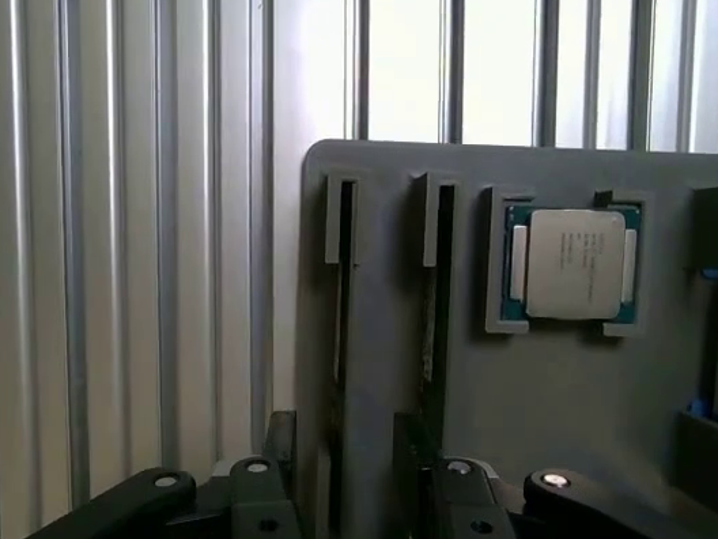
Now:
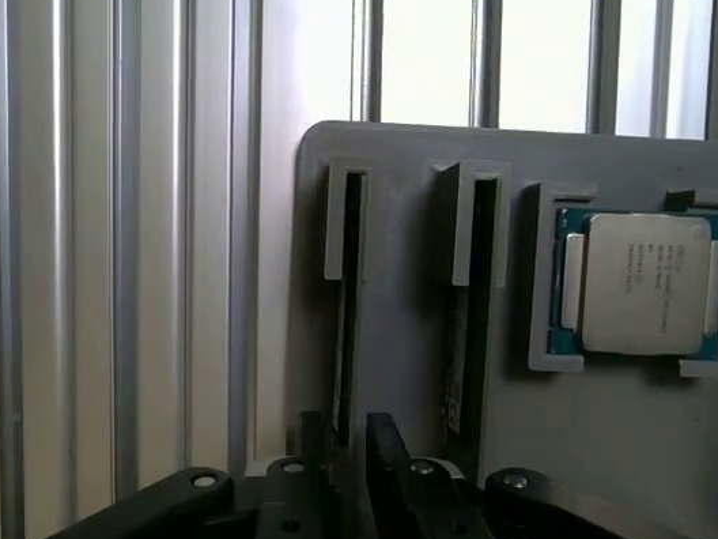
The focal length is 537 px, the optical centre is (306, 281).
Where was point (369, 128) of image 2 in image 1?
[358, 145]
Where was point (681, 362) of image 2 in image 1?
[605, 325]
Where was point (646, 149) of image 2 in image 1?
[576, 158]
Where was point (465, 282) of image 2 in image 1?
[433, 264]
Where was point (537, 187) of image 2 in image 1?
[490, 189]
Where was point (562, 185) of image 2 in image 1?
[508, 188]
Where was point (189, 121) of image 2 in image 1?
[216, 141]
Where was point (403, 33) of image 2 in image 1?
[385, 68]
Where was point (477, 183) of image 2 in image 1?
[441, 188]
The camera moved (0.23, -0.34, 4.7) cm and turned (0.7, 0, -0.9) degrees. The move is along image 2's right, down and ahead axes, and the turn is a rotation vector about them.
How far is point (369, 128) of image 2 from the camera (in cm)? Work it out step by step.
Match in image 1: (358, 145)
Lens distortion: small
With the camera's turn undone = (358, 145) rotated by (-0.7, 0, 0.9) degrees = (360, 153)
Parallax in y = 153 - 128 = 25 px
Pixels from centre = 153 - 281 = -128 px
Depth = (focal length * move down - pixels from centre * move ahead) / parallax = (537 * (-0.34) - (-128) * 4.7) / 25 = (-182.58 - (-601.6)) / 25 = 419.02 / 25 = 16.8 cm
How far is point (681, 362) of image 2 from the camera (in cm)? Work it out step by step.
Match in image 1: (605, 325)
Lens distortion: small
With the camera's turn undone = (605, 325) rotated by (-0.7, 0, 0.9) degrees = (605, 336)
Parallax in x = 605 - 681 = -76 px
Pixels from centre = 605 - 306 = 299 px
Depth = (focal length * move right - pixels from centre * move ahead) / parallax = (537 * 0.23 - 299 * 4.7) / (-76) = (123.51 - 1405.3) / (-76) = -1281.79 / (-76) = 16.9 cm
